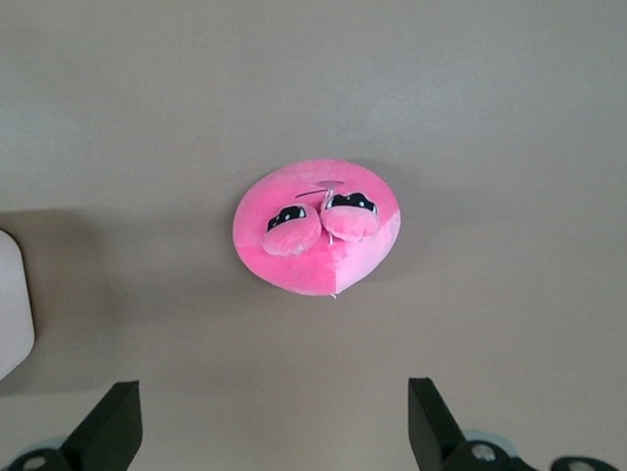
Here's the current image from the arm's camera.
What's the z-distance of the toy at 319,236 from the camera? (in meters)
Maybe 0.442 m.

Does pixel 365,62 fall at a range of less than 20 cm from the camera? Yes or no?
No.

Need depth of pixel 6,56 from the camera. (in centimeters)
Somewhere near 55.9 cm.

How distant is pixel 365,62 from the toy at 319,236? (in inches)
Just about 9.9 in.

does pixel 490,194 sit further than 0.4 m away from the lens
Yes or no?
Yes.

